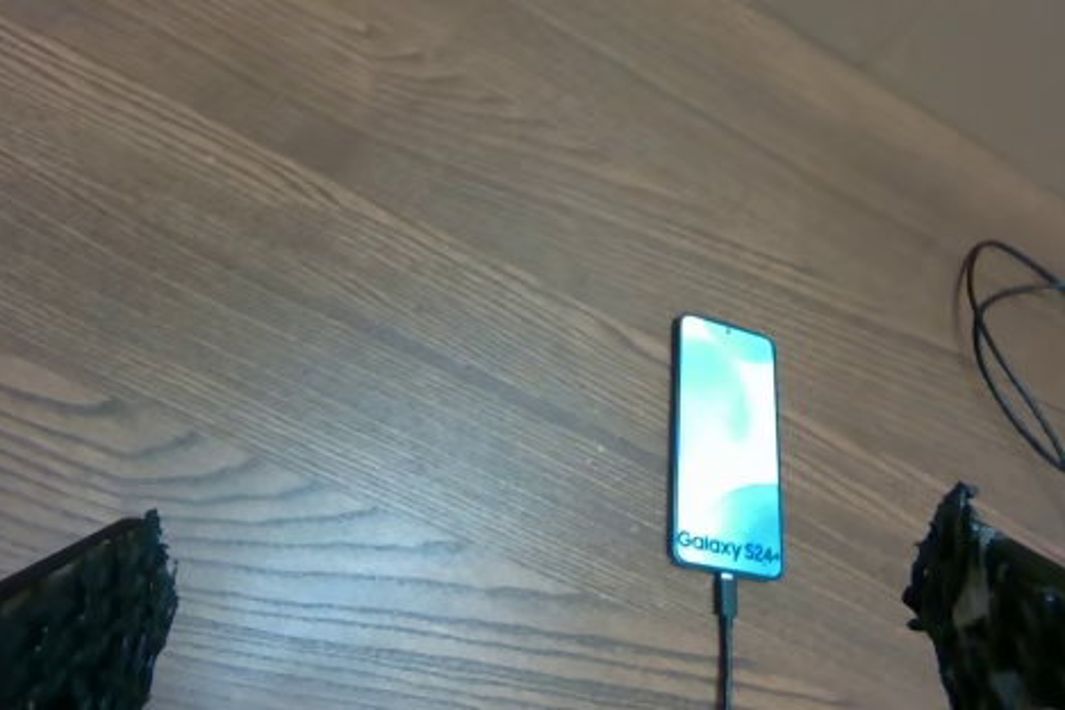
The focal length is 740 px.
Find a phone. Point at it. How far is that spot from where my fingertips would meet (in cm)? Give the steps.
Where the fingertips would meet: pixel (515, 562), depth ≈ 9.5 cm
Phone: pixel (727, 378), depth ≈ 47.3 cm
Forward = object depth - fingertip depth = 47.3 - 9.5 = 37.8 cm
Right of the fingertips ≈ 13.1 cm
Down from the fingertips ≈ 1.6 cm
Straight-line distance = √(forward² + right² + down²) = √(37.8² + 13.1² + 1.6²) = 40.0 cm
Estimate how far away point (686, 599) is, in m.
0.41
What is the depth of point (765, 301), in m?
0.52
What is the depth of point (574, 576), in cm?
39.4
